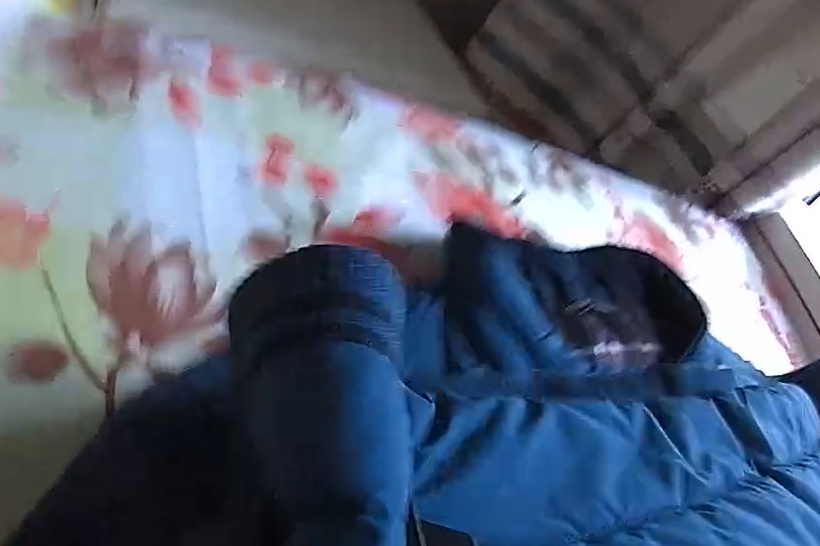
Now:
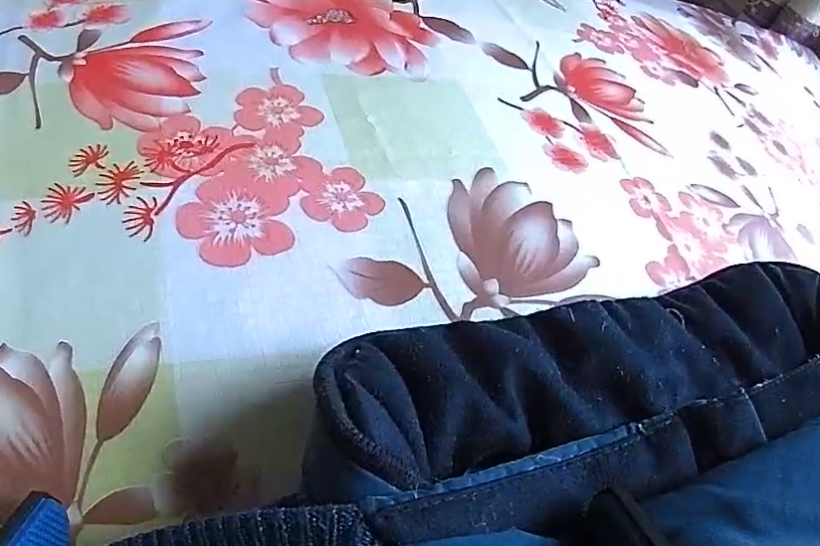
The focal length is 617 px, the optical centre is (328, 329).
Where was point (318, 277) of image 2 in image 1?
hidden
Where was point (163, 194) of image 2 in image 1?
hidden
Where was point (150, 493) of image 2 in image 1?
out of view
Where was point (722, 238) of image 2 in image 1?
hidden
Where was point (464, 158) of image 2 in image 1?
hidden
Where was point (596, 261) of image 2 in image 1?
hidden
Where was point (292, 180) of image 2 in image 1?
hidden
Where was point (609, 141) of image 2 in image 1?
hidden
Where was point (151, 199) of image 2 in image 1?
hidden
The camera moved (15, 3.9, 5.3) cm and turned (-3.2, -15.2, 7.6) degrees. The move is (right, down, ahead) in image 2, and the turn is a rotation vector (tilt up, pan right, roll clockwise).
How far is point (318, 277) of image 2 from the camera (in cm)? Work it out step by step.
Same point in image 1: hidden, so can't triangulate
Depth by eye ≈ 16.2 cm
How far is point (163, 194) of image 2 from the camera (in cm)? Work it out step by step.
Same point in image 1: hidden, so can't triangulate
Depth by eye ≈ 16.8 cm
